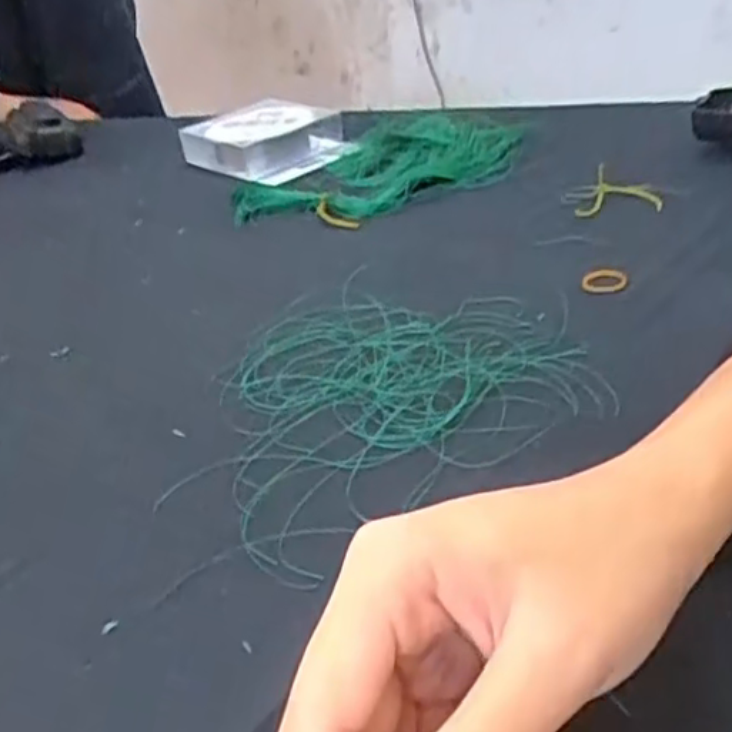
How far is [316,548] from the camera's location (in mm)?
274

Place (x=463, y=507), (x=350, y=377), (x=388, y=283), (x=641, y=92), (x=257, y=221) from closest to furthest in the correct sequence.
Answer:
(x=463, y=507) → (x=350, y=377) → (x=388, y=283) → (x=257, y=221) → (x=641, y=92)

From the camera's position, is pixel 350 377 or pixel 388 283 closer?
pixel 350 377

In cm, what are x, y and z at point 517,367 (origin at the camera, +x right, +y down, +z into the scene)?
(6.1, 0.1, 34.0)

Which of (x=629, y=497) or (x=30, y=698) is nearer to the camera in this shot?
(x=629, y=497)

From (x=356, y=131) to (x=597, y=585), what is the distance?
1.597 feet

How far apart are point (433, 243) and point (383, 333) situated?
0.084m

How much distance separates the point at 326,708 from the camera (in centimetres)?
16.4

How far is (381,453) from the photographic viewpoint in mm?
316

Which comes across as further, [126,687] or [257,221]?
[257,221]

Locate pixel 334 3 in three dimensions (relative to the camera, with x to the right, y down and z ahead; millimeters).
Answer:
(-45, -533, 1310)

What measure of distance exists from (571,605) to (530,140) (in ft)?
1.399

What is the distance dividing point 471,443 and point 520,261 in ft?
0.519

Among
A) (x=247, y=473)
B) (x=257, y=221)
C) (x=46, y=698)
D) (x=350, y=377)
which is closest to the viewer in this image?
(x=46, y=698)

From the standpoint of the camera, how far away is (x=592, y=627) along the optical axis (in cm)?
16.8

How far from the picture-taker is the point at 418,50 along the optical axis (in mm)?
1170

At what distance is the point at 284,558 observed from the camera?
0.272 meters

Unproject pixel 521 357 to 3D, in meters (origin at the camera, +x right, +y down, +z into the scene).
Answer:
(0.064, -0.003, 0.346)

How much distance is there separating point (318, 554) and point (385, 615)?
4.01 inches

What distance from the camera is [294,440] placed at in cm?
33.0

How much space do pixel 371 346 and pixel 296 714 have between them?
22.6cm

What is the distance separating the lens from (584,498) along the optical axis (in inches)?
7.68

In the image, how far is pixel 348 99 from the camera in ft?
4.564
